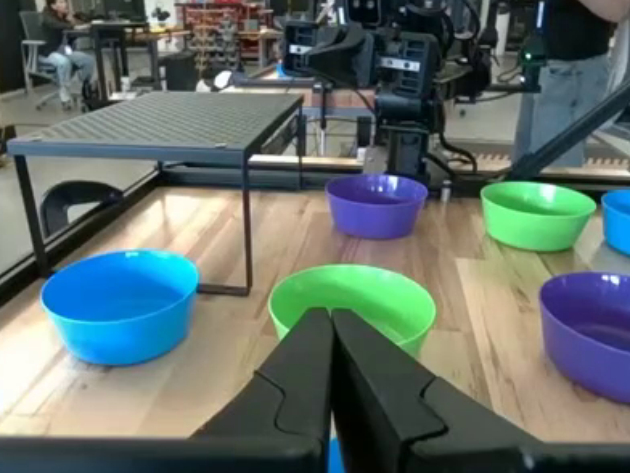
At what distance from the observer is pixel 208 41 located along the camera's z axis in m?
4.081

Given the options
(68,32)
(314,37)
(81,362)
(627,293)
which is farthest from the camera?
(68,32)

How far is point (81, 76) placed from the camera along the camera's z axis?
3.885 metres

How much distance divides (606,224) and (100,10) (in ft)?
13.987

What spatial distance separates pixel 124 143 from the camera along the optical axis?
0.435 meters

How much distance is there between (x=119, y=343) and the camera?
1.173 ft

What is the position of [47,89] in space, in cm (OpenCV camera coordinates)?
(-219.0, -120.2, 415.1)

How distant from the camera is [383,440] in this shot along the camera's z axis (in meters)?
0.068

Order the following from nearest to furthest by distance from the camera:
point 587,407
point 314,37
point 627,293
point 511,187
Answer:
point 587,407 → point 627,293 → point 314,37 → point 511,187

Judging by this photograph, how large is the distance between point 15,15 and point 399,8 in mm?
4330

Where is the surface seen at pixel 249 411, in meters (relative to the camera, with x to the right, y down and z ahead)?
(-0.008, 0.021, 0.062)

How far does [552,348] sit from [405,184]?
1.041ft

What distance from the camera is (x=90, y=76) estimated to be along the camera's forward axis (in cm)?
391.9

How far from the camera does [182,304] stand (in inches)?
15.06

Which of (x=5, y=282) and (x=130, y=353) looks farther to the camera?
(x=5, y=282)

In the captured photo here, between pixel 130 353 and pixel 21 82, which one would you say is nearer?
pixel 130 353

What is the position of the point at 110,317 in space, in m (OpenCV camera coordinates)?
(-0.172, 0.068, 0.426)

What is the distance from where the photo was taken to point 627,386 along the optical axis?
0.338m

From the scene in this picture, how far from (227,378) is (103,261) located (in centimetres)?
16.0

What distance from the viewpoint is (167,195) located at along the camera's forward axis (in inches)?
28.91

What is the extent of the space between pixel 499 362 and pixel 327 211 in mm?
338

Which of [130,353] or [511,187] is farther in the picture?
[511,187]

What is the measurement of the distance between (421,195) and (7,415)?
47.2 centimetres
